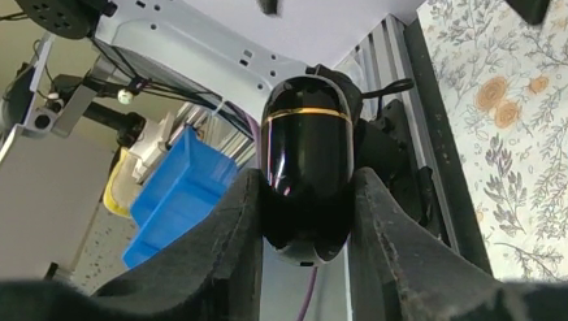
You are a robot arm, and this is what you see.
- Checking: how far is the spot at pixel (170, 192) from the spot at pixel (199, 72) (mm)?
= 430
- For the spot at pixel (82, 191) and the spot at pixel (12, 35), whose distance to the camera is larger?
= spot at pixel (82, 191)
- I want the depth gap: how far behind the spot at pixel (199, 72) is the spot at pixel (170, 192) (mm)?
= 396
